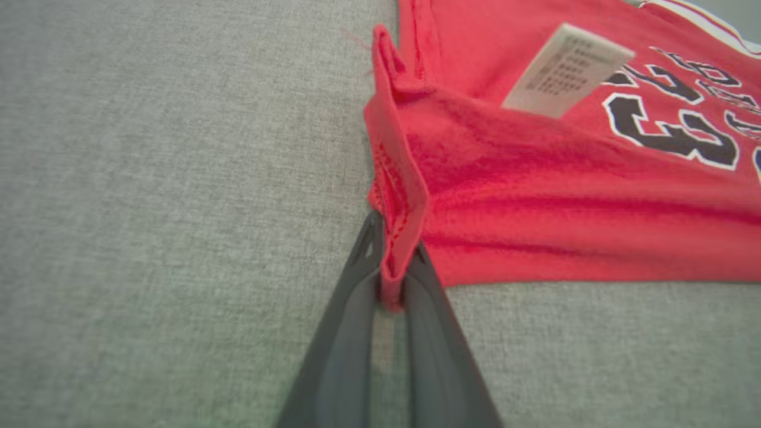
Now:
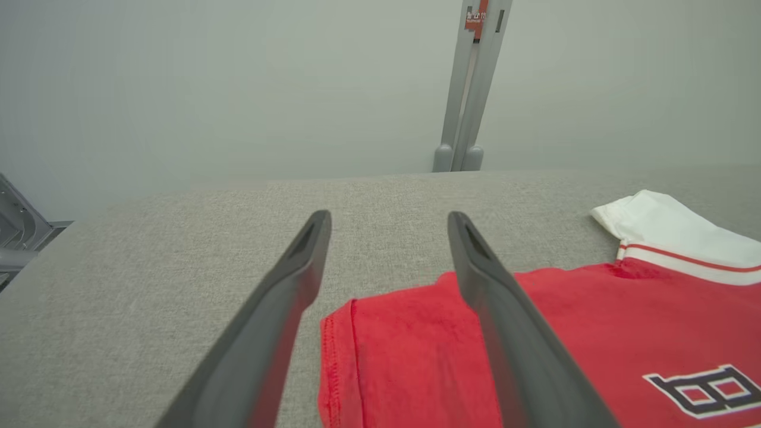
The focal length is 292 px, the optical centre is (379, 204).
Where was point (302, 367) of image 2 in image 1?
[367, 54]
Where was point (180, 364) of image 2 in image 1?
[209, 25]
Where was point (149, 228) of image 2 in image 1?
out of view
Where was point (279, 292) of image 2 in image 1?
on the gripper
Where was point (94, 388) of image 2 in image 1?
[95, 31]
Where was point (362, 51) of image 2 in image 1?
out of view
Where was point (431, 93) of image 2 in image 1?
out of view
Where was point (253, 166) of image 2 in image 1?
out of view
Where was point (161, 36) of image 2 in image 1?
out of view
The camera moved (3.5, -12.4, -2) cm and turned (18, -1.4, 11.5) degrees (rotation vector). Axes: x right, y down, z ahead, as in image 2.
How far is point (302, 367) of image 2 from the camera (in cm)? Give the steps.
In image 1: (367, 54)
Lens distortion: small
Corrected for the turn = (367, 54) rotated by (-18, 1.4, -11.5) degrees = (357, 160)
Disparity in y = 160 - 367 = -207 px
Pixels from centre = 160 - 204 = -44 px
Depth = (focal length · move down - pixels from centre · move ahead) / disparity = (292 · (-12.4) - (-44) · (-2)) / (-207) = (-3620.8 - 88) / (-207) = -3708.8 / (-207) = 17.9 cm
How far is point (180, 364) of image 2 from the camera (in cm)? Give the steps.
In image 1: (209, 25)
Lens distortion: small
Corrected for the turn = (209, 25) rotated by (-18, 1.4, -11.5) degrees = (216, 165)
Disparity in y = 165 - 364 = -199 px
Pixels from centre = 165 - 204 = -39 px
Depth = (focal length · move down - pixels from centre · move ahead) / disparity = (292 · (-12.4) - (-39) · (-2)) / (-199) = (-3620.8 - 78) / (-199) = -3698.8 / (-199) = 18.6 cm
